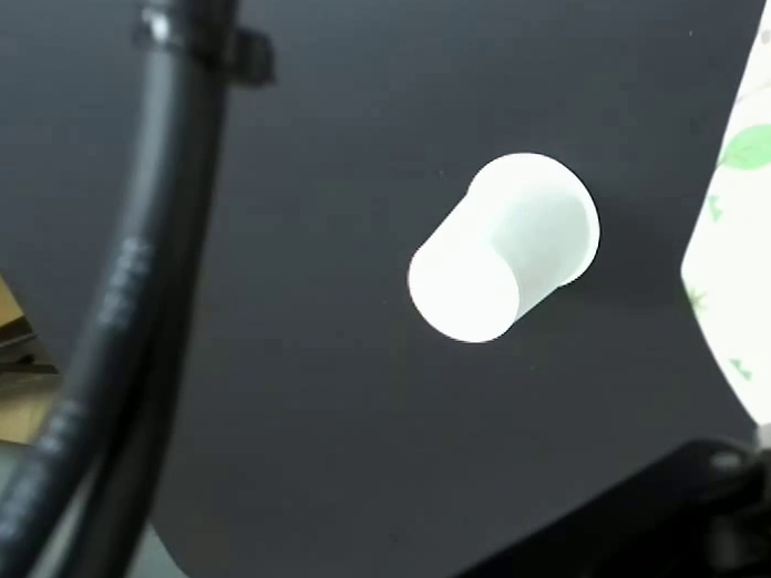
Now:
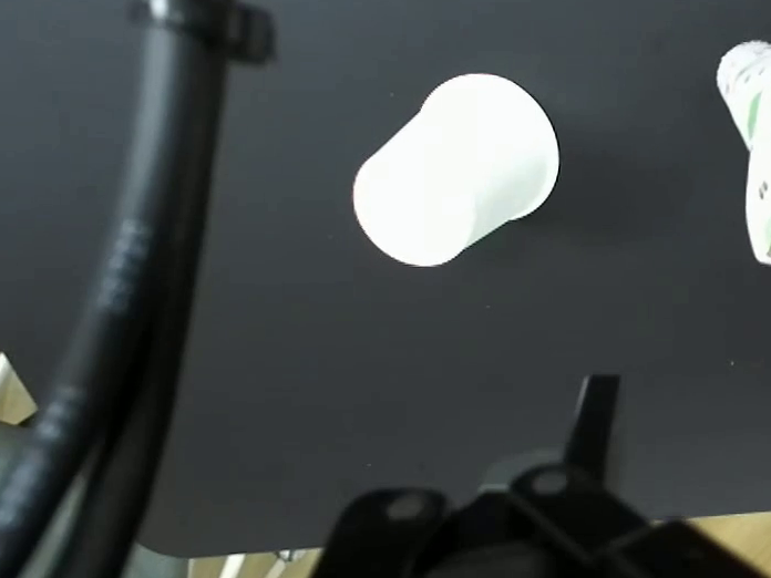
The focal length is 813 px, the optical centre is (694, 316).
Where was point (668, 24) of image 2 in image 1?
[703, 106]
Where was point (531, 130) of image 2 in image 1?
[571, 204]
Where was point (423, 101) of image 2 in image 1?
[472, 179]
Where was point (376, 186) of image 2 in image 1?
[429, 267]
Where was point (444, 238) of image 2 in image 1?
[491, 316]
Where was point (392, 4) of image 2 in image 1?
[445, 89]
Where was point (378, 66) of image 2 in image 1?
[431, 146]
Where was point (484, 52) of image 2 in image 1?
[532, 131]
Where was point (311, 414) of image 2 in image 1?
[364, 465]
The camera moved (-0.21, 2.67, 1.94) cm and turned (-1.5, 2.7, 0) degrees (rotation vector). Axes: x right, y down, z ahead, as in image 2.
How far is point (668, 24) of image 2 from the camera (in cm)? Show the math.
Same point in image 1: (703, 106)
Lens distortion: small
Without the rotation = (703, 106) rotated by (1.5, -2.7, 0) degrees = (665, 83)
Disparity in y = 83 − 24 = 59 px
Pixels from centre = 83 − 316 = -233 px
Depth = (focal length × move down − pixels from centre × move ahead) ÷ disparity = (813 × 2.67 − (-233) × 1.94) ÷ 59 = (2170.71 − (-452.02)) ÷ 59 = 2622.73 ÷ 59 = 44.5 cm
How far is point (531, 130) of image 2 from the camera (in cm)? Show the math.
Same point in image 1: (571, 204)
Lens distortion: small
Without the rotation = (571, 204) rotated by (1.5, -2.7, 0) degrees = (531, 181)
Disparity in y = 181 − 130 = 51 px
Pixels from centre = 181 − 316 = -135 px
Depth = (focal length × move down − pixels from centre × move ahead) ÷ disparity = (813 × 2.67 − (-135) × 1.94) ÷ 51 = (2170.71 − (-261.9)) ÷ 51 = 2432.61 ÷ 51 = 47.7 cm
